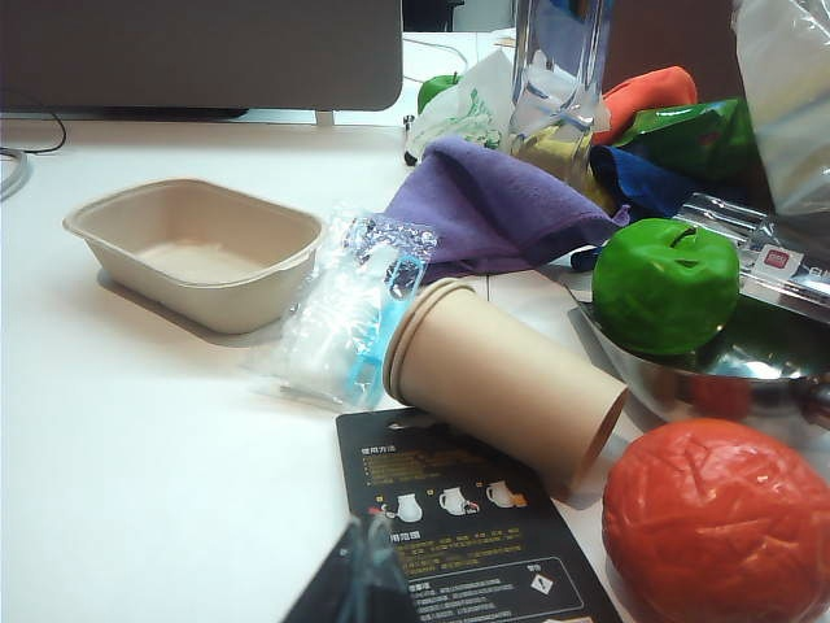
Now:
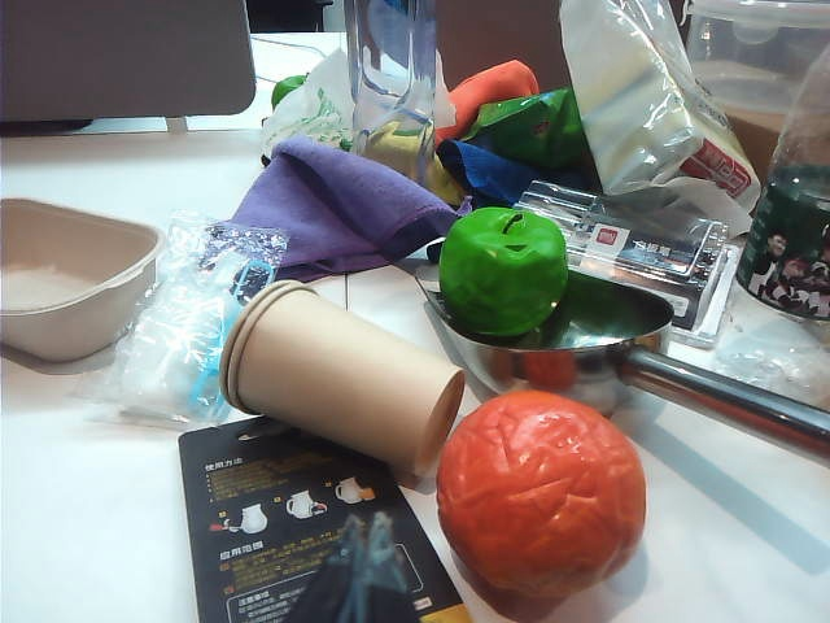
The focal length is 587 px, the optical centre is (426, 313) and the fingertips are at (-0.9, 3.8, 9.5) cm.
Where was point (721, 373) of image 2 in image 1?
out of view
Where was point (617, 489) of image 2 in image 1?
[821, 538]
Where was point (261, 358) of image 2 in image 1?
[425, 352]
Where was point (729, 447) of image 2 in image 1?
out of view
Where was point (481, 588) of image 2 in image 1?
[636, 611]
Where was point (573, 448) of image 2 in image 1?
[773, 487]
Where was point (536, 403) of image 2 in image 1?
[729, 433]
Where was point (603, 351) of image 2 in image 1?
[785, 384]
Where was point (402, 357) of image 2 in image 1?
[568, 367]
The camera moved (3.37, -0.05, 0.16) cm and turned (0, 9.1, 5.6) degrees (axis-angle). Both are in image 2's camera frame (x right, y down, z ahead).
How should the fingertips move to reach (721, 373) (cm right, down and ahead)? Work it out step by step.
In image 1: out of view, so can't triangulate
Estimated depth: about 24.5 cm
Right of the camera = (x - centre x) * depth / focal length = (721 - 426) * 24.5 / 587 = 12.3 cm
Down from the camera = (y - centre y) * depth / focal length = (373 - 313) * 24.5 / 587 = 2.5 cm
Offset = (right, down, depth) - fingertips = (12.3, 2.5, 24.5) - (-0.9, 3.8, 9.5) = (13.2, -1.3, 15.0) cm
Is that point where the fingertips would close? no
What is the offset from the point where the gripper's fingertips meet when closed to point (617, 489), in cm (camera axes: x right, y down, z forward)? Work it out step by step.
In image 1: (821, 538)
Lens distortion: small
With the camera's turn undone = (821, 538) rotated by (0, -9.1, -5.6) degrees = (715, 486)
Disparity in x = 715 - 617 = 98 px
Pixels from centre = 715 - 426 = 289 px
Depth = (focal length * move right - pixels from centre * move ahead) / disparity = (587 * 3.37 - 289 * 0.16) / 98 = (1978.19 - 46.24) / 98 = 1931.95 / 98 = 19.7 cm
Right of the camera = (x - centre x) * depth / focal length = (617 - 426) * 19.7 / 587 = 6.4 cm
Down from the camera = (y - centre y) * depth / focal length = (489 - 313) * 19.7 / 587 = 5.9 cm
Offset = (right, down, depth) - fingertips = (6.4, 5.9, 19.7) - (-0.9, 3.8, 9.5) = (7.3, 2.1, 10.2) cm
Is that point where the fingertips would close? no
